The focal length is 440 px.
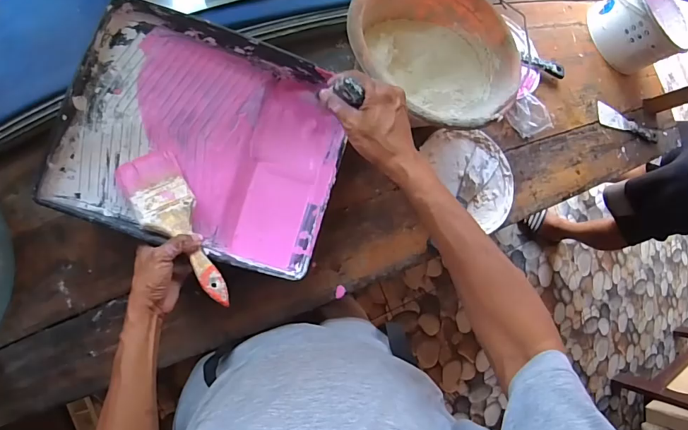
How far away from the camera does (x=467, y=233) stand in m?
0.392

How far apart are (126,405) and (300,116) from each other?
43.6 cm

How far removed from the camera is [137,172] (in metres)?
0.474

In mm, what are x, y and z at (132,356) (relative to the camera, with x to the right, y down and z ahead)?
(-214, 141, 388)

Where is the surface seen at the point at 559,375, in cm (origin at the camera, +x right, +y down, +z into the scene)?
(17.7, 12.0, 30.1)

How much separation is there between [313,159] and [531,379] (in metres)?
0.398

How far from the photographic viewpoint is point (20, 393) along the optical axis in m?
0.478

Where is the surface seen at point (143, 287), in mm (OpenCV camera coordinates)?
(-219, 75, 434)

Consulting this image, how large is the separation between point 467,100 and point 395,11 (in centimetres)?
17.3

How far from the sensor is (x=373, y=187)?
671mm

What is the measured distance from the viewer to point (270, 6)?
2.032ft

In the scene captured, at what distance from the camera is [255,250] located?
57.3cm

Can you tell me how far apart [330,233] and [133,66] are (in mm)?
363

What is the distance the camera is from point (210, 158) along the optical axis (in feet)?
1.774

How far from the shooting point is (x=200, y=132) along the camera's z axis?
0.533 metres

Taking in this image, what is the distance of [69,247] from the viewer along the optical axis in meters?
0.537
